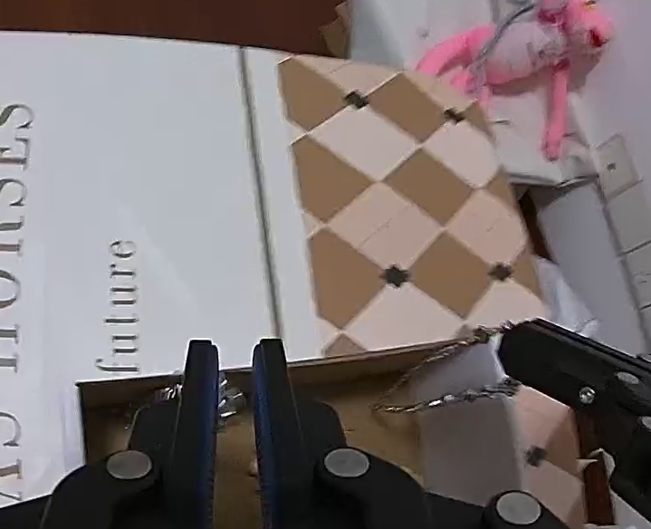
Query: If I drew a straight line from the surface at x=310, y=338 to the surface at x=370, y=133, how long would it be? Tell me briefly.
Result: Close to 5.6 inches.
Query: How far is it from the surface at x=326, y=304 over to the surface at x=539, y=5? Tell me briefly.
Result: Roughly 27.8 inches in a straight line.
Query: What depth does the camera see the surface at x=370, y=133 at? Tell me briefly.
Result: Estimated at 13.8 inches.
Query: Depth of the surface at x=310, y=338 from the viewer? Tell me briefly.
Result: The surface at x=310, y=338 sits about 11.1 inches away.
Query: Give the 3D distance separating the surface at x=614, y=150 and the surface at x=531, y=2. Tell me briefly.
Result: approx 10.4 inches
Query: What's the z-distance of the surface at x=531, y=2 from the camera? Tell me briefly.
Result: The surface at x=531, y=2 sits about 30.3 inches away.
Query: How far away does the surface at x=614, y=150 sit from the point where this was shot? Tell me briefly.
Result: Roughly 31.0 inches.
